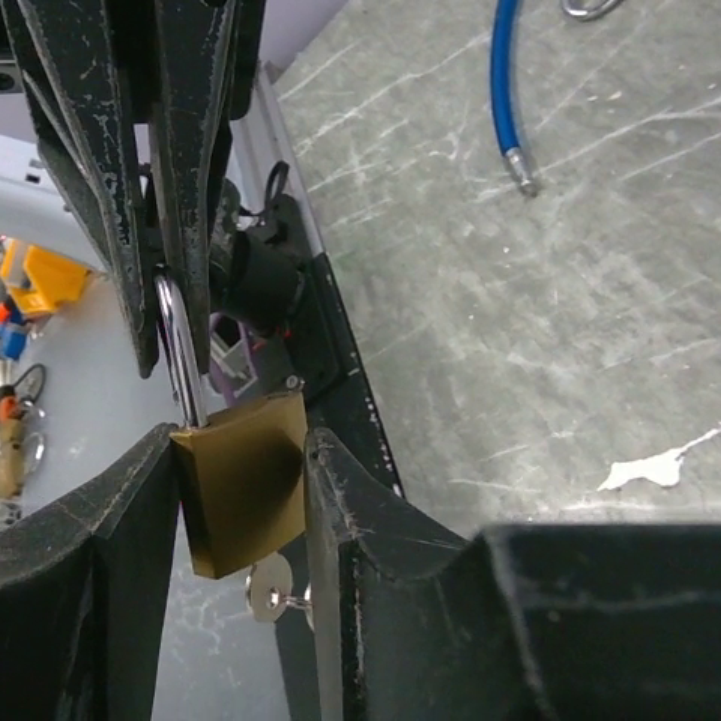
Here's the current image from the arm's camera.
How far are you from the largest brass padlock @ (238, 443)? Measure from the fingertips.
Answer: 19 millimetres
